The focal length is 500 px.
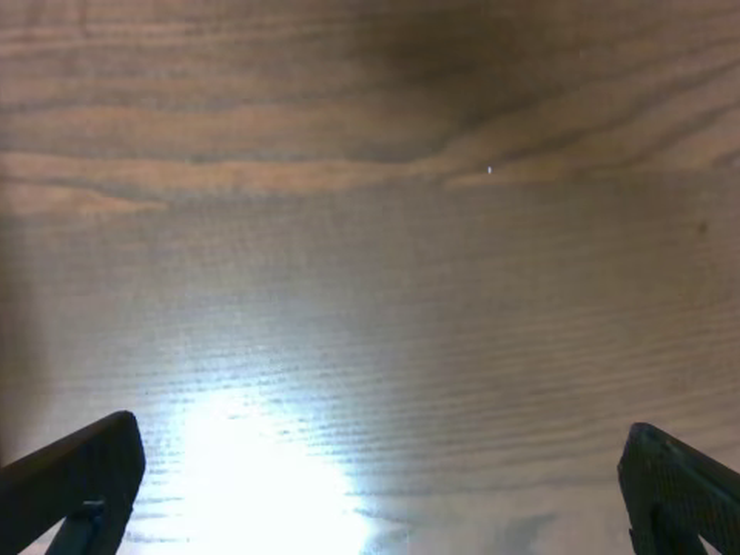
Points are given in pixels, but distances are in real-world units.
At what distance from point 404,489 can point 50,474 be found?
0.222m

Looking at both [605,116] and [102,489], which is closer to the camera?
[102,489]

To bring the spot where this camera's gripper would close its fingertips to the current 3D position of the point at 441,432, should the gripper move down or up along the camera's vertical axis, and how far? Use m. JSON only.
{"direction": "down", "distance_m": 0.047}

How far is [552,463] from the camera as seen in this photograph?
267mm

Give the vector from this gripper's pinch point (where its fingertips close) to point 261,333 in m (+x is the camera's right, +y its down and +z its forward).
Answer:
(-0.056, -0.006, 0.161)

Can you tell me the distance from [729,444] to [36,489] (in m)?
0.322

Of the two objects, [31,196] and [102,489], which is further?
[31,196]

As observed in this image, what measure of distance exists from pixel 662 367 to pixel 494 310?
0.098m

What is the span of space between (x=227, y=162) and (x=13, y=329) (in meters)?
0.136

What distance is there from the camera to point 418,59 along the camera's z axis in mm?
245

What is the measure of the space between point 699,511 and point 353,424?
0.663 ft

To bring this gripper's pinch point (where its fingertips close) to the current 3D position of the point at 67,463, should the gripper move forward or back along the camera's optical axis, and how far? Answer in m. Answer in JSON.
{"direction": "back", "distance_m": 0.021}

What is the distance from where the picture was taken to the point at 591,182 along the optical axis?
254 mm

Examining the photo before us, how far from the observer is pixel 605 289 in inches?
10.20

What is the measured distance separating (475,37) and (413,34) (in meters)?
0.031

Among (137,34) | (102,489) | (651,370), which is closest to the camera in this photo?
(102,489)

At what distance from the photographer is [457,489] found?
0.267m

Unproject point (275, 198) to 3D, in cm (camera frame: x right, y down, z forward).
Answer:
(-4.7, -4.0, 24.9)

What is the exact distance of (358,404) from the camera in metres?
0.261

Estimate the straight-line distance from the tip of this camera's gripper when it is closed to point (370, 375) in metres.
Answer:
0.165

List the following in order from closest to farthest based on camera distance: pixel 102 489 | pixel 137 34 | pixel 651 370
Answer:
pixel 102 489
pixel 137 34
pixel 651 370

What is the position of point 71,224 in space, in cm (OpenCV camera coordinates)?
(-14.7, -2.6, 24.7)

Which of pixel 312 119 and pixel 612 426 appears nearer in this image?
pixel 312 119

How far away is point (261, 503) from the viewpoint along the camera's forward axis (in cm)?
26.4

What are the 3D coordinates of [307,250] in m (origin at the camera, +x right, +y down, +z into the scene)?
(-0.031, -0.014, 0.252)

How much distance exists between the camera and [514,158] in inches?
9.89

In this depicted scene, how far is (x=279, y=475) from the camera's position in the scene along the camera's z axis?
26.3 centimetres
